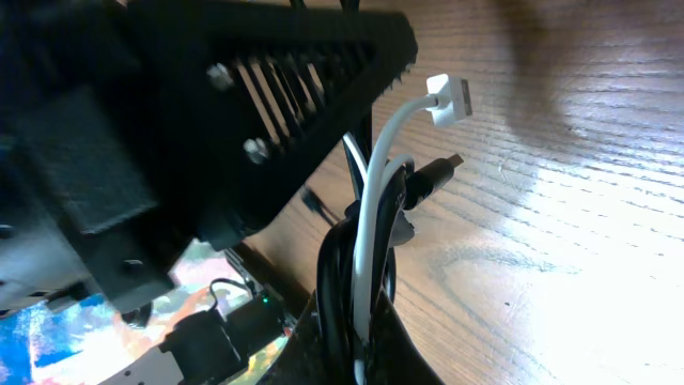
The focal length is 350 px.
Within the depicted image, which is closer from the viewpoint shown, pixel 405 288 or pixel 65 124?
pixel 65 124

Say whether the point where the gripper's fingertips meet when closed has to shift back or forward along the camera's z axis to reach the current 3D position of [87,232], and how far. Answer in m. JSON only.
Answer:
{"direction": "back", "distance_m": 0.025}

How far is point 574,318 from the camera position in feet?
0.539

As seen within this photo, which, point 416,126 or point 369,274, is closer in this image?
point 369,274

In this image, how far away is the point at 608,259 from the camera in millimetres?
142

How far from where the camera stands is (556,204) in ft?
0.494

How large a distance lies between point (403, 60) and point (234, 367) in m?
0.426

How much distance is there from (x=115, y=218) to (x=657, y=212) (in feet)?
0.554

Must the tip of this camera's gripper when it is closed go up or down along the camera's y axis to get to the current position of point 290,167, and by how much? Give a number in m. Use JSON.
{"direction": "up", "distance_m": 0.041}

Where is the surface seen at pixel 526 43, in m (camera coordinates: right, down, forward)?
(0.073, -0.058, 0.135)

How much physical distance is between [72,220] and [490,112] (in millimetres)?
157

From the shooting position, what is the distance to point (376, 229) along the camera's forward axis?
0.088m

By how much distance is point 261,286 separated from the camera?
19.24 inches

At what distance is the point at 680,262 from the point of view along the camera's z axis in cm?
12.4

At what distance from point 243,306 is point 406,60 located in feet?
1.420

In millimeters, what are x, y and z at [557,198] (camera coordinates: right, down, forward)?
(94, 3, 149)

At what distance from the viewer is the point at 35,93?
6.7cm

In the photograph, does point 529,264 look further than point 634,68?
Yes

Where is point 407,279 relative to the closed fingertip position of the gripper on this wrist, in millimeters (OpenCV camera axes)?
(51, 31, 163)

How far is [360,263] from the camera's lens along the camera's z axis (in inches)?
3.16

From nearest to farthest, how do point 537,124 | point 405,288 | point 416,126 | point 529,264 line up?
point 537,124
point 529,264
point 416,126
point 405,288

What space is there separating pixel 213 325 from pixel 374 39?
1.397 feet

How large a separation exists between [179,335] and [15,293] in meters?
0.376

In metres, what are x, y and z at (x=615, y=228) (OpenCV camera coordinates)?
(0.109, 0.015, 0.136)

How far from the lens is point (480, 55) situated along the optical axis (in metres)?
0.151

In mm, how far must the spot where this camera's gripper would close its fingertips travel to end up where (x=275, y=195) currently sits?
38

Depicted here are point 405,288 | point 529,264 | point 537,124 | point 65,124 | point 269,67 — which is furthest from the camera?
point 405,288
